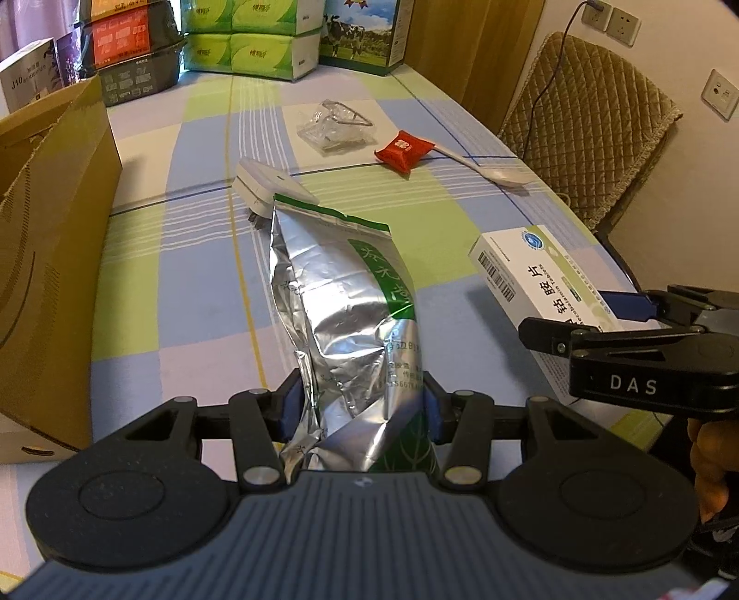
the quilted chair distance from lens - 636 mm
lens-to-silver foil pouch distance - 144 mm
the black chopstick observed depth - not in the image
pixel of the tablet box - (531, 273)
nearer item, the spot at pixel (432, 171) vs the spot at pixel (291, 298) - the spot at pixel (291, 298)
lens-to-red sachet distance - 356 mm
